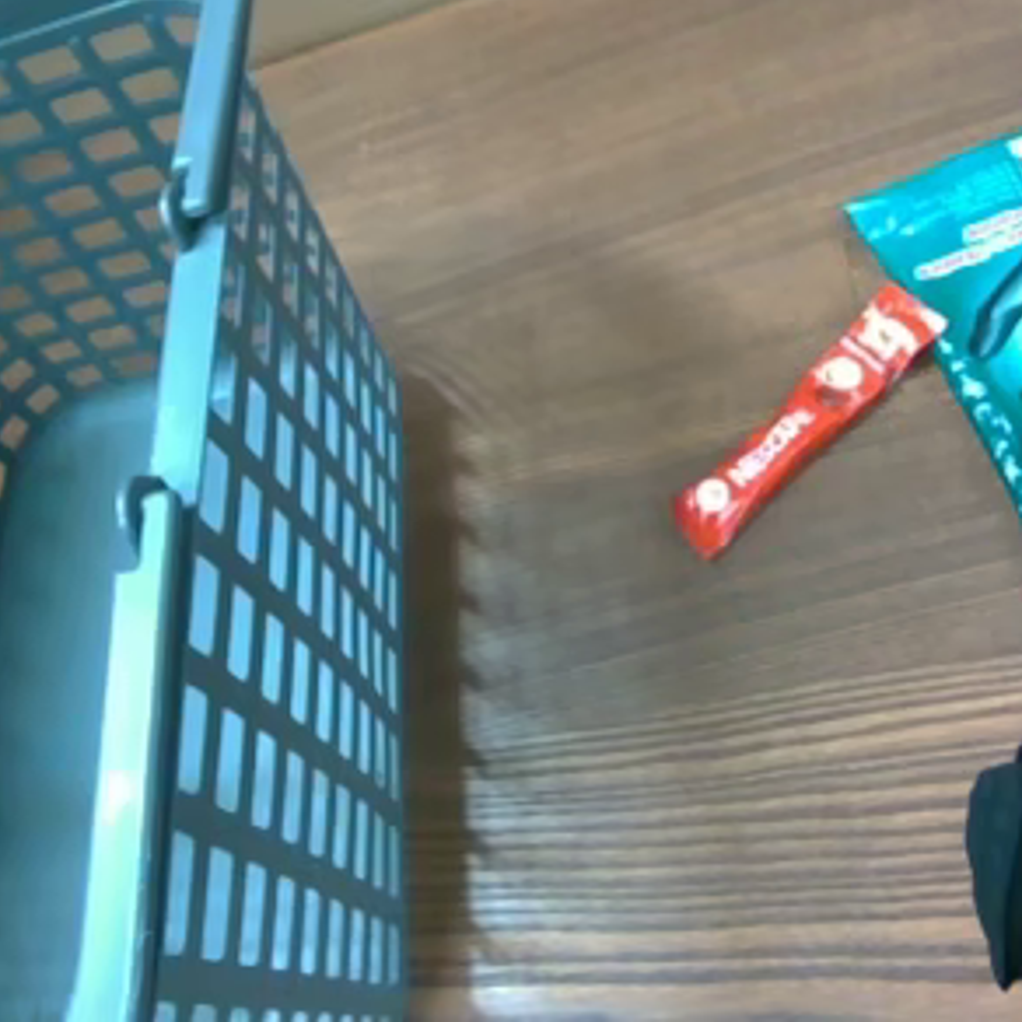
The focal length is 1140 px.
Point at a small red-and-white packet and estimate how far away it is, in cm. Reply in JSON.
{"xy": [897, 327], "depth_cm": 52.4}
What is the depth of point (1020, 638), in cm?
45.4
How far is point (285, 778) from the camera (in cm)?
34.8
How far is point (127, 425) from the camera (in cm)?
64.9
